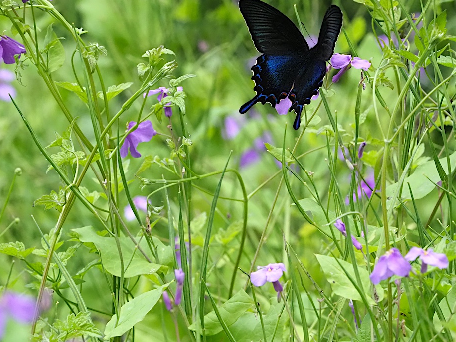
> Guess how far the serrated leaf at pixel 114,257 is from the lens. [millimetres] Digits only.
701
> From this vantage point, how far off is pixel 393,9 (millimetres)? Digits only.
698
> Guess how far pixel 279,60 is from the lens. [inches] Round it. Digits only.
34
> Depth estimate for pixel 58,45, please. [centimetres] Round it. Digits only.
71
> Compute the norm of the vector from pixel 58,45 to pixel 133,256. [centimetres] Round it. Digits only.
16
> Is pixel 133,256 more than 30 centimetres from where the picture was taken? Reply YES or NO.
YES
